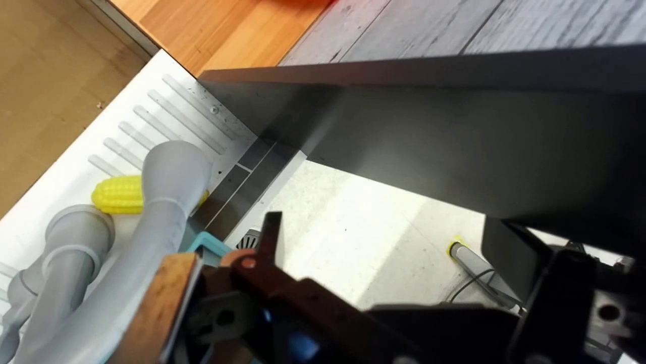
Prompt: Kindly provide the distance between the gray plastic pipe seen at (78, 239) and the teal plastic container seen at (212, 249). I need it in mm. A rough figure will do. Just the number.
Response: 127

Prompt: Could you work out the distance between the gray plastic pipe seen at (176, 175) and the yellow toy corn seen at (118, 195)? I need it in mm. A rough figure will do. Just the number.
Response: 137

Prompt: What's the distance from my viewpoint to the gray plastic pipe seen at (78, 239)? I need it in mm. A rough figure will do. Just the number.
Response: 265

